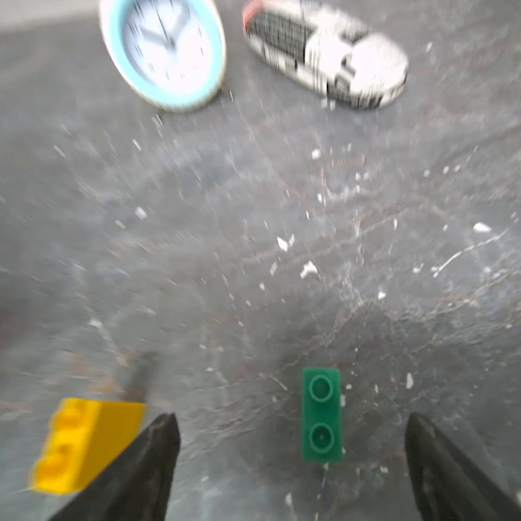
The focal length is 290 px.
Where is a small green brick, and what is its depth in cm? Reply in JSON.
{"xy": [321, 415], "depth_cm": 11.5}
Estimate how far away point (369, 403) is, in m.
0.149
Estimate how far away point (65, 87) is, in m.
0.284
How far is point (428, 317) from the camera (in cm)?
16.4
